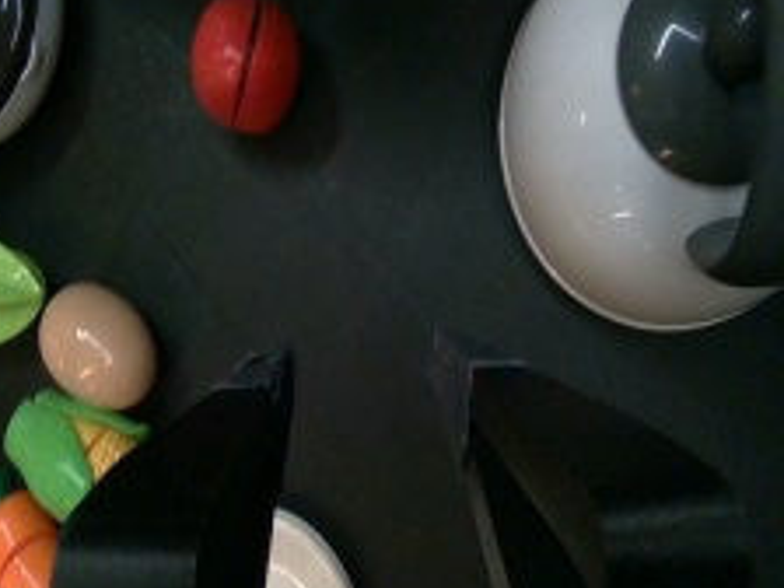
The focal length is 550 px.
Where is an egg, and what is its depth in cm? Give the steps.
Pixel: (96, 348)
Opposite edges: (40, 346), (152, 346)
Span in pixels = 152 - 40 = 112 px
True span ≈ 5.2 cm
Distance from the camera = focal length × true span / span in pixels = 550 × 5.2 / 112 = 25.5 cm
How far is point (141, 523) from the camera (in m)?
0.073
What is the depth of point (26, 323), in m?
0.287
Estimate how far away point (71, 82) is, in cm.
29.9
